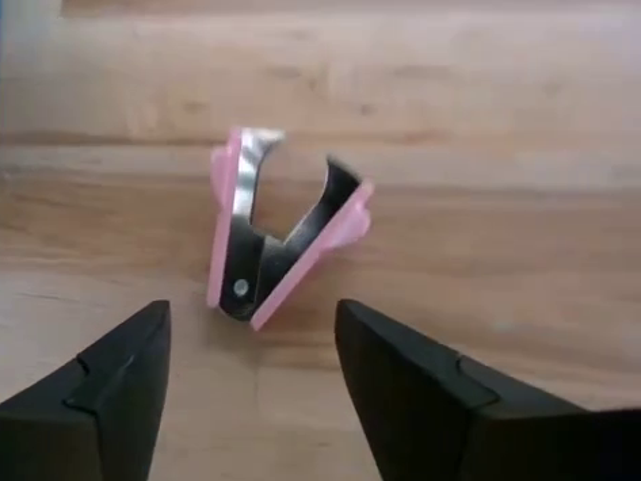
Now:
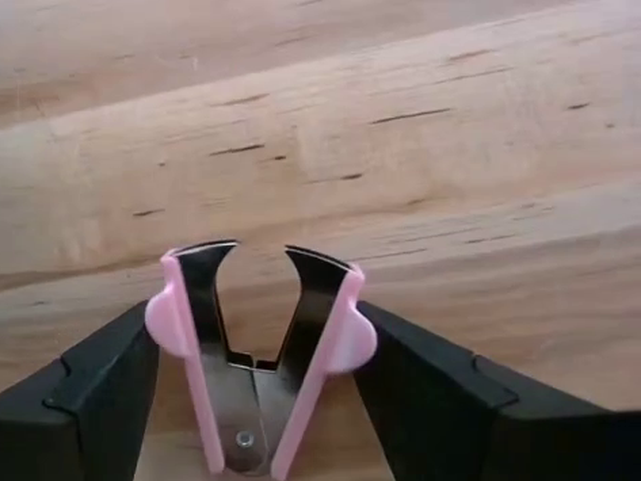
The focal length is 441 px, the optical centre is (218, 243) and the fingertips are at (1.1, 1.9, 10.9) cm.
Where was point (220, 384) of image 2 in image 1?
[238, 239]
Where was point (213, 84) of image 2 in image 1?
[268, 17]
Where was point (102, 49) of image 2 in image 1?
out of view
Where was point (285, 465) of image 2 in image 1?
[264, 317]
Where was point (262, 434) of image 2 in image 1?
[255, 288]
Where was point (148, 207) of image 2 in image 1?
[198, 102]
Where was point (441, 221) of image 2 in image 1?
[428, 155]
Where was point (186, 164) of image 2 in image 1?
[234, 75]
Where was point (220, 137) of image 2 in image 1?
[265, 59]
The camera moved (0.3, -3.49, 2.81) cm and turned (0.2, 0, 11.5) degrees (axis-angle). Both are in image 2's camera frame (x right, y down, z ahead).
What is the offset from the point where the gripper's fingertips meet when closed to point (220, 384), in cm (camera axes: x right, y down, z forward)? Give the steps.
Match in image 1: (238, 239)
Lens distortion: small
Without the rotation = (238, 239) rotated by (-0.2, 0, -11.5) degrees = (237, 237)
Disparity in y = 237 - 384 = -147 px
Pixels from centre = 237 - 243 = -6 px
Depth = (focal length * move down - pixels from centre * move ahead) / disparity = (441 * (-3.49) - (-6) * 2.81) / (-147) = (-1539.09 - (-16.86)) / (-147) = -1522.23 / (-147) = 10.4 cm
Right of the camera = (x - centre x) * depth / focal length = (220 - 218) * 10.4 / 441 = 0.0 cm
Down from the camera = (y - centre y) * depth / focal length = (384 - 243) * 10.4 / 441 = 3.3 cm
From the fingertips = (right, down, depth) - fingertips = (0.0, 3.3, 10.4) - (1.1, 1.9, 10.9) = (-1.1, 1.4, -0.5) cm
If I closed now, would that point be between the fingertips? maybe
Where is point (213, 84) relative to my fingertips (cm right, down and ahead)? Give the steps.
Match in image 1: (268, 17)
Lens distortion: small
Without the rotation = (268, 17) rotated by (-0.2, 0, -11.5) degrees = (222, 14)
Disparity in y = 14 - 84 = -70 px
Pixels from centre = 14 - 243 = -229 px
Depth = (focal length * move down - pixels from centre * move ahead) / disparity = (441 * (-3.49) - (-229) * 2.81) / (-70) = (-1539.09 - (-643.49)) / (-70) = -895.6 / (-70) = 12.8 cm
Right of the camera = (x - centre x) * depth / focal length = (213 - 218) * 12.8 / 441 = -0.1 cm
Down from the camera = (y - centre y) * depth / focal length = (84 - 243) * 12.8 / 441 = -4.6 cm
From the fingertips = (right, down, depth) - fingertips = (-0.1, -4.6, 12.8) - (1.1, 1.9, 10.9) = (-1.2, -6.5, 1.9) cm
If I closed now, would that point be between the fingertips? no
